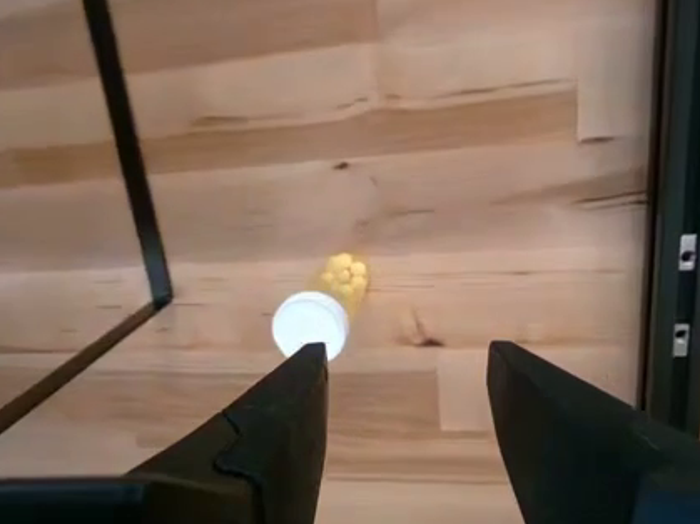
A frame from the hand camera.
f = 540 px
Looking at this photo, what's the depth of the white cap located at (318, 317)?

7.5 inches

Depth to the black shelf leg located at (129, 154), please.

10.0 inches

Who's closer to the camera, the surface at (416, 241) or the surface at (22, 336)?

the surface at (416, 241)

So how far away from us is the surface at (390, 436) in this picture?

10.8 inches

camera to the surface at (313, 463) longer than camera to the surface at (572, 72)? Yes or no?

no

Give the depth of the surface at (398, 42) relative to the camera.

8.6 inches

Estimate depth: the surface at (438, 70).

8.6 inches

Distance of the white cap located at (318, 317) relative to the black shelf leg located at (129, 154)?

5.1 inches

